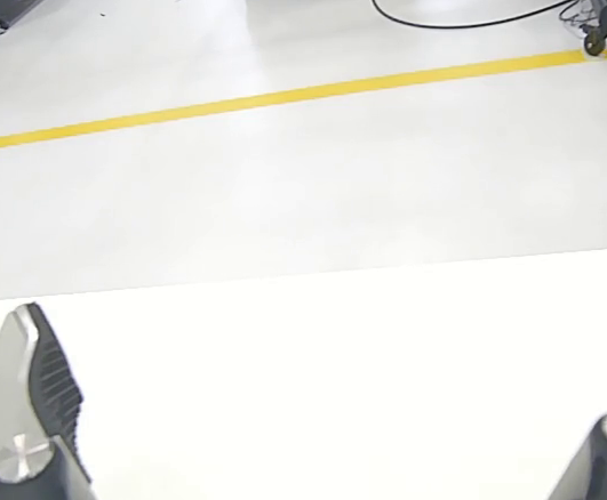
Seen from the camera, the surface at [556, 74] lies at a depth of 5.7 ft.
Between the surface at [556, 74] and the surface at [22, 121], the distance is 7.0 ft.
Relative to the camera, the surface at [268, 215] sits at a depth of 5.1 ft.
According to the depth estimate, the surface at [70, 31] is 10.4 ft from the camera.
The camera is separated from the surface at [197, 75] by 7.7 ft.
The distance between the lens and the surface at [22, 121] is 7.9 ft.
